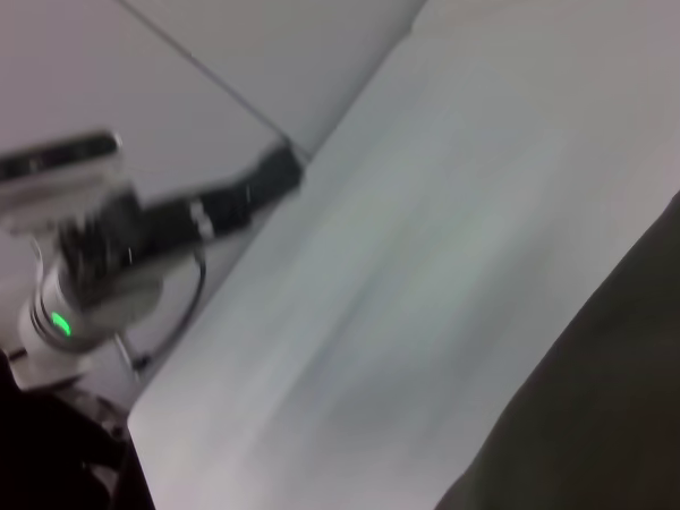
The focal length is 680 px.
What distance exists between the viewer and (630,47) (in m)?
0.47

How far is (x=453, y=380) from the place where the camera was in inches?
15.76

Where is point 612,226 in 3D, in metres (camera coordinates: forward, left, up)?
(0.377, -0.149, 0.016)

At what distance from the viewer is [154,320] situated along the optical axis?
878 mm

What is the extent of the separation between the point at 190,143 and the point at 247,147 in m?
0.07

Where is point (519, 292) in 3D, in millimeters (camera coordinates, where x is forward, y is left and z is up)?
(403, -105, -22)

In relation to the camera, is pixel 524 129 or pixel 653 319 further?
pixel 524 129

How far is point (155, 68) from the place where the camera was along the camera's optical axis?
0.81 meters

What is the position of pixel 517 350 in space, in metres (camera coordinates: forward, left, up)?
(0.376, -0.097, -0.052)

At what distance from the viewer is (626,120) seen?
0.42 metres

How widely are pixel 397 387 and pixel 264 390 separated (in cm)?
17.7

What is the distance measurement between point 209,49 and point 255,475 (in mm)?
533

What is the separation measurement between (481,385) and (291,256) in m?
0.38

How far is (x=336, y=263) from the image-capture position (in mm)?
624

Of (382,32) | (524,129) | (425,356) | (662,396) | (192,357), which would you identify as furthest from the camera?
(382,32)

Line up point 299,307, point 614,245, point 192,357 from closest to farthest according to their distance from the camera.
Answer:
point 614,245 < point 299,307 < point 192,357

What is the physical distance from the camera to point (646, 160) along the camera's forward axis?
0.39m

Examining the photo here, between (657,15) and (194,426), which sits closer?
(657,15)

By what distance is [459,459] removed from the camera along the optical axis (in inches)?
14.21

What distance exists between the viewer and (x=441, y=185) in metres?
0.55

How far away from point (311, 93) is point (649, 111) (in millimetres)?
547

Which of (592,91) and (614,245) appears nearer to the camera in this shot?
(614,245)

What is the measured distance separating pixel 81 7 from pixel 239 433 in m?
0.51
